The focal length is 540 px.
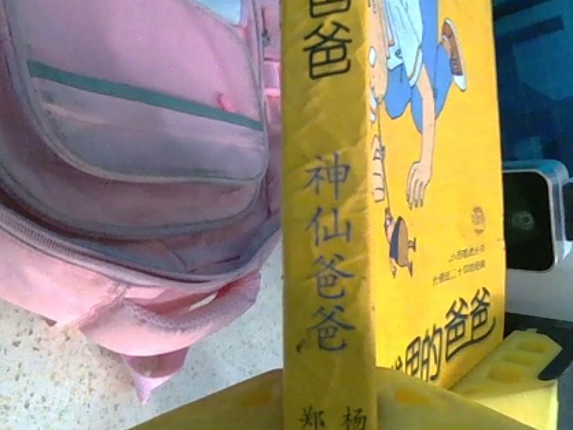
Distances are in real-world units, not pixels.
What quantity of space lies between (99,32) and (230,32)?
14.6 centimetres

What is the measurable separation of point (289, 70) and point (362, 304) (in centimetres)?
3.1

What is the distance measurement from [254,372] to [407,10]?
401 mm

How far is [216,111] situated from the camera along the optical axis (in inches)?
15.91

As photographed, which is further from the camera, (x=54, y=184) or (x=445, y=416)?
(x=54, y=184)

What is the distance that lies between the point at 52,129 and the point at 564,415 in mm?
254

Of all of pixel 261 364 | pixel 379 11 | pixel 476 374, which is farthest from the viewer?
pixel 261 364

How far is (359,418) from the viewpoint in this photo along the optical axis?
2.48 inches

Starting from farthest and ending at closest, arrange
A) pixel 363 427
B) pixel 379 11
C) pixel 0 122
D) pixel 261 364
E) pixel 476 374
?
pixel 261 364 → pixel 0 122 → pixel 476 374 → pixel 379 11 → pixel 363 427

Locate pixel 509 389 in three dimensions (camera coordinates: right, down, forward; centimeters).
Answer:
(6.3, 4.9, 14.7)

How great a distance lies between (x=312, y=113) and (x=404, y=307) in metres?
0.078

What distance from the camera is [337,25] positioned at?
6.7cm

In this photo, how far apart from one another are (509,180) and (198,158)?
221mm

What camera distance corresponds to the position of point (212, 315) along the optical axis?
0.351 meters

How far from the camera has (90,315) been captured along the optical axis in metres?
0.305

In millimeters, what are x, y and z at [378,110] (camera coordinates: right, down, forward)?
(22, -25, 125)

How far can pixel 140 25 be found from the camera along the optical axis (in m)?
0.356

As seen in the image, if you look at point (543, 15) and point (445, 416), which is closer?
point (445, 416)

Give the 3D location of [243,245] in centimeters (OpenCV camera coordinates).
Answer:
(-3.2, 2.3, 41.6)

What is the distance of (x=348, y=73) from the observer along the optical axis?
0.066 m

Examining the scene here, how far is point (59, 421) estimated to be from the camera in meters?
0.322

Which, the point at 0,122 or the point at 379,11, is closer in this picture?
the point at 379,11

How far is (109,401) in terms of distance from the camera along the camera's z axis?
35.2 cm
